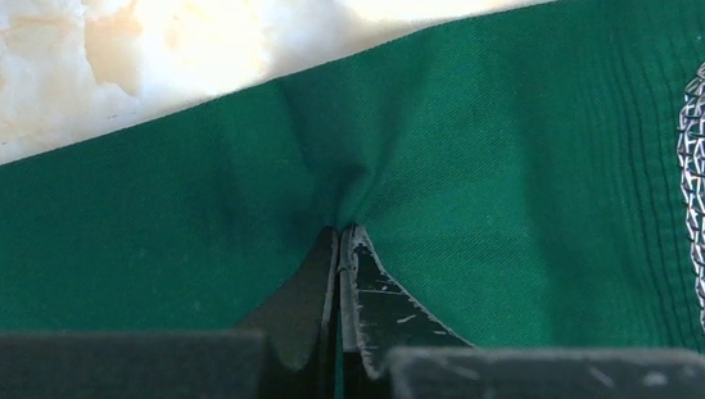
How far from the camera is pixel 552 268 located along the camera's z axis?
0.159 metres

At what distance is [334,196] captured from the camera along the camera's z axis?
0.484ft

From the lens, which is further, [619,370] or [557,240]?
[557,240]

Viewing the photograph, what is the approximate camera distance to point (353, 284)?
4.01 inches

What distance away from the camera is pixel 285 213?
148mm

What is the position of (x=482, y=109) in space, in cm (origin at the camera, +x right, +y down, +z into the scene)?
(3.4, -2.4, 14.6)

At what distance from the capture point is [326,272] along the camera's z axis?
0.108m

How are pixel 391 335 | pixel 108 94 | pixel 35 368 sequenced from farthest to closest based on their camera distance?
pixel 108 94, pixel 391 335, pixel 35 368

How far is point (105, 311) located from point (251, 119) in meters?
0.065

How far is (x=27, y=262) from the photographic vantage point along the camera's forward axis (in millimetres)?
144

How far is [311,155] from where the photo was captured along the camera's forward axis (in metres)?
0.144

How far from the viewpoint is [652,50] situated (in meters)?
0.148

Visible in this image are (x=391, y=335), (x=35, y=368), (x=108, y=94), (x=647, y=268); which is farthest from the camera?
(x=647, y=268)

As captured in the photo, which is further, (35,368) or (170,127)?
(170,127)

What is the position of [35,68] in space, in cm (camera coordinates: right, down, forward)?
(-7.9, -3.3, 13.5)

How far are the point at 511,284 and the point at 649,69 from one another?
0.228 feet

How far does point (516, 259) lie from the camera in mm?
157

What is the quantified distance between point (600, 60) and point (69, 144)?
0.141 meters

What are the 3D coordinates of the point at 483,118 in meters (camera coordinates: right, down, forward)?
(0.035, -0.022, 0.147)

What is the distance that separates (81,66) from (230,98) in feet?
0.124

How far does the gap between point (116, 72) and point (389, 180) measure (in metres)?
0.075

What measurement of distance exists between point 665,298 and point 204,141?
13.8cm
